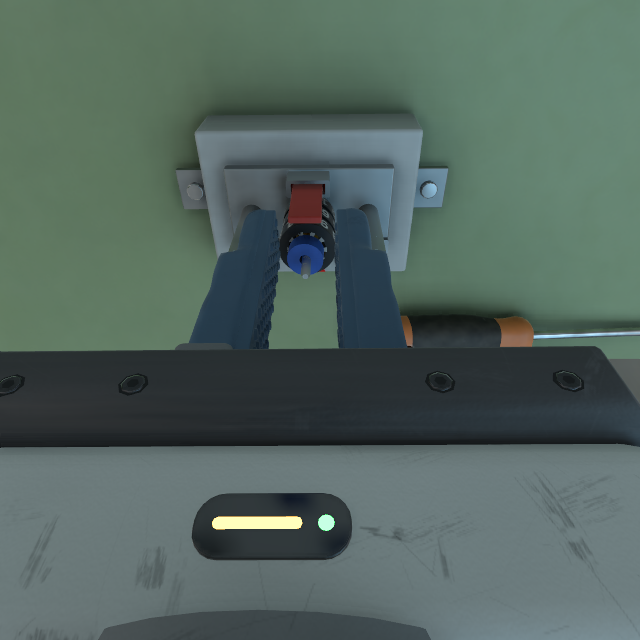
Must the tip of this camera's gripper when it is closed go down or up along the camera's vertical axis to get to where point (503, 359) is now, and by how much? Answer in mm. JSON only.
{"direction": "down", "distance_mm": 38}

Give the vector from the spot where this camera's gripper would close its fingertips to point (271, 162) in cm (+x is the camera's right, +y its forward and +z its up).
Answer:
(-1.9, 6.0, 4.7)

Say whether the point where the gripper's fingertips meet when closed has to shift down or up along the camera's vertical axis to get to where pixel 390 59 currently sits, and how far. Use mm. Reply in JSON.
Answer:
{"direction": "up", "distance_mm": 97}

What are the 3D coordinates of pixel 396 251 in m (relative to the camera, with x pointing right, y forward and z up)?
(0.043, 0.251, 0.039)

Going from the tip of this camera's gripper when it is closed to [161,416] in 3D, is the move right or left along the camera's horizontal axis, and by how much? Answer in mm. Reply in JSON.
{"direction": "left", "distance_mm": 20}

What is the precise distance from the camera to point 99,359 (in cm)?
7.8

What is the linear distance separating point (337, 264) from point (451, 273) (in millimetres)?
187

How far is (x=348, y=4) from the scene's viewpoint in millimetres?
204

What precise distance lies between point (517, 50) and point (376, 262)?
16.6cm

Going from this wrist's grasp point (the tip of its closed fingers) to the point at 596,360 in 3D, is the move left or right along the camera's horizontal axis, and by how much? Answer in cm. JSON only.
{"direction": "right", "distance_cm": 5.2}

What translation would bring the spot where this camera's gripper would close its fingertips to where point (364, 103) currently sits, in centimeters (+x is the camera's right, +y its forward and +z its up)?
(2.8, 7.0, 8.1)

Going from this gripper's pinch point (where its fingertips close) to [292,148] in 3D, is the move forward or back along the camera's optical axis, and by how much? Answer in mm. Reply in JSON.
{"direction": "forward", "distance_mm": 55}

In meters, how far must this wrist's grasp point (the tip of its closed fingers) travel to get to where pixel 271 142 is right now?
0.079

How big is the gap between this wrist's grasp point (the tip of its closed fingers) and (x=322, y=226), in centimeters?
3.7

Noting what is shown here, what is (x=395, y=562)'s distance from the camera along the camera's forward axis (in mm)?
50

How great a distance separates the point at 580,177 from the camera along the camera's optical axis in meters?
0.253

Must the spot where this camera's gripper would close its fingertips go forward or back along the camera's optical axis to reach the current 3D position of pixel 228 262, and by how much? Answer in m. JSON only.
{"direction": "back", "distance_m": 0.035}

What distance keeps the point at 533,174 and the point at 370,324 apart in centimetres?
20.4

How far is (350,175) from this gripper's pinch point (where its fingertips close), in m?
0.072

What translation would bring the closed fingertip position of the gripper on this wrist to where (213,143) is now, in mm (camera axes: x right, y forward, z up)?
(-47, 54, 55)
